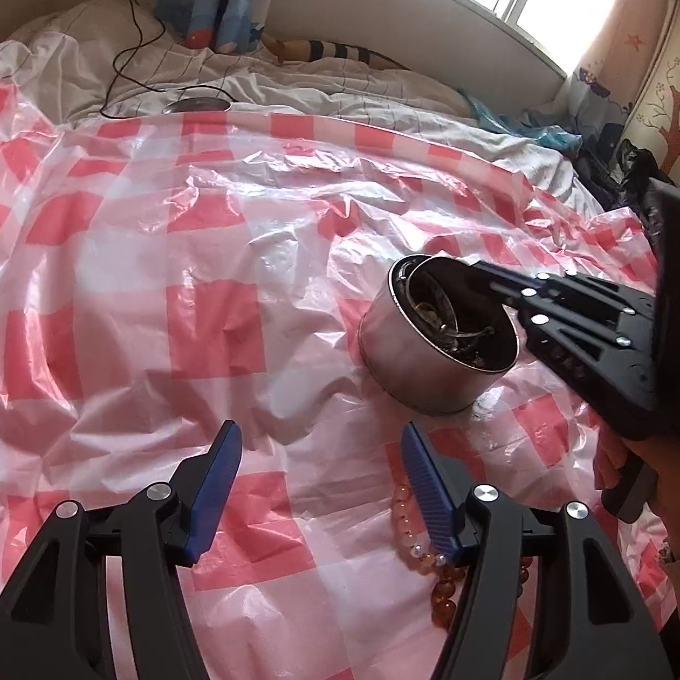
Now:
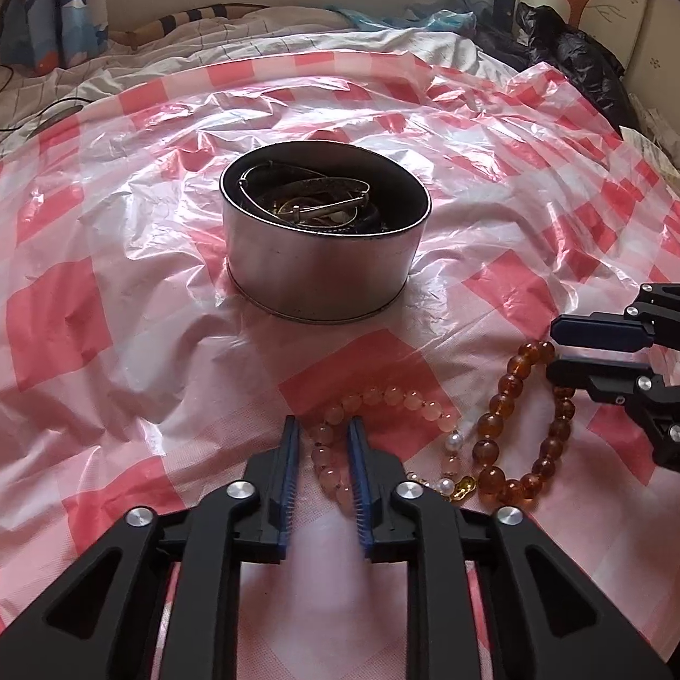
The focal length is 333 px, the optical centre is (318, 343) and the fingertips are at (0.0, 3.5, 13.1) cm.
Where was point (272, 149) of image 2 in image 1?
[427, 262]
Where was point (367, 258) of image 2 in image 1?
[466, 380]
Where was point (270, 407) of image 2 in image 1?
[376, 460]
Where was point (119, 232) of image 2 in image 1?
[286, 276]
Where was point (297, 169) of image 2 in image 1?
[432, 281]
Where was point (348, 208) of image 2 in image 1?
[462, 338]
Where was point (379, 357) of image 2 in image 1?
[450, 447]
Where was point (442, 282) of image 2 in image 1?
[499, 405]
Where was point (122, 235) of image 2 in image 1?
[288, 279]
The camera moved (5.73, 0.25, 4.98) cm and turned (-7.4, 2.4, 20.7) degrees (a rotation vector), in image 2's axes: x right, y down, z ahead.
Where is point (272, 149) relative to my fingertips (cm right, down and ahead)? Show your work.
Match in image 1: (427, 262)
Lens distortion: too large to triangulate
Depth by eye ≈ 16.0 cm
Right of the camera ≈ -2.6 cm
Down from the camera ≈ -10.6 cm
From the fingertips = (right, down, depth) - fingertips = (-2.6, -10.6, 16.0) - (0.0, 3.5, 13.1) = (-2.6, -14.1, 2.9) cm
Would the fingertips close on that exact spot? no
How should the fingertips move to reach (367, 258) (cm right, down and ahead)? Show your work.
Match in image 1: (466, 380)
Lens distortion: too large to triangulate
Depth by eye ≈ 12.3 cm
Right of the camera = (x - centre x) · depth / focal length = (367 - 318) · 12.3 / 333 = 1.8 cm
Down from the camera = (y - centre y) · depth / focal length = (258 - 343) · 12.3 / 333 = -3.1 cm
From the fingertips = (right, down, depth) - fingertips = (1.8, -3.1, 12.3) - (0.0, 3.5, 13.1) = (1.8, -6.6, -0.8) cm
Would the fingertips close on that exact spot? no
